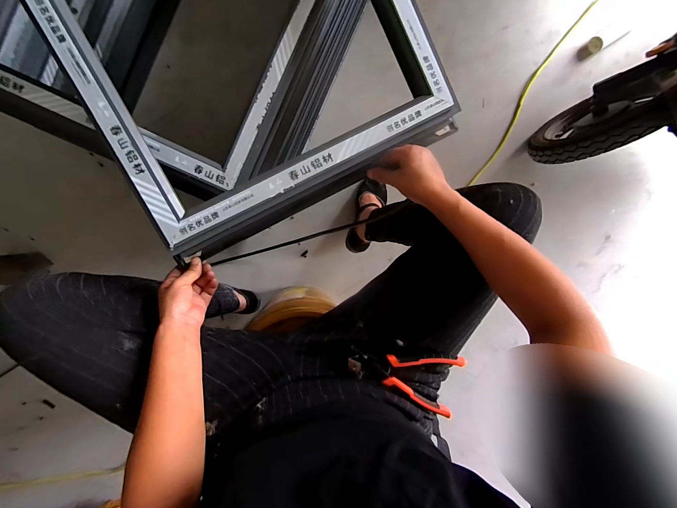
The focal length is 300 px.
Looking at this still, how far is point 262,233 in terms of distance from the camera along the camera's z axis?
0.910m

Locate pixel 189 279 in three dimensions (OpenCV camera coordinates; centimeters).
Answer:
(-23.5, 4.0, 46.7)

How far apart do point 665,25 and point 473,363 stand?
135.0cm

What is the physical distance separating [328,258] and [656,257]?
1.110 m

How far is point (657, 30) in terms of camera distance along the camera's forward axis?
39.90 inches

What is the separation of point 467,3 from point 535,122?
440mm

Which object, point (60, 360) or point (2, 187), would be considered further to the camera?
point (2, 187)

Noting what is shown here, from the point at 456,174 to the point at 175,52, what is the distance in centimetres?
89.9

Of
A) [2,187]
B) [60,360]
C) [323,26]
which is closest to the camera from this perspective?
[60,360]

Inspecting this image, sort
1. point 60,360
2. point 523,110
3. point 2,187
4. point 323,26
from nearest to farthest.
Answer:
point 60,360, point 323,26, point 2,187, point 523,110

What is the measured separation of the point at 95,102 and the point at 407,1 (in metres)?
0.466

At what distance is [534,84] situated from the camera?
99.2 centimetres

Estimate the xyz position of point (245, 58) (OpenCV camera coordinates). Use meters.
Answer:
(-0.253, -0.532, 0.803)

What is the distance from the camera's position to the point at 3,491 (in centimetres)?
84.4

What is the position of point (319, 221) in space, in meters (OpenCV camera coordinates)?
(-0.057, -0.098, 0.896)

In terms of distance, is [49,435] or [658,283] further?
[658,283]

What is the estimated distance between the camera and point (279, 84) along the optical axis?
0.507 meters

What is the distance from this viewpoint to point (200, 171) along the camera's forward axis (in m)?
0.500

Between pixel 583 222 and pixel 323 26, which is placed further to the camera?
pixel 583 222

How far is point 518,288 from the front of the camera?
13.97 inches

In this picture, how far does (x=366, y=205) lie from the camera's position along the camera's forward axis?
0.838 metres

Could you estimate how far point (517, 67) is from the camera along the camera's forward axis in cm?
95.3

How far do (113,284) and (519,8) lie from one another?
4.406 feet
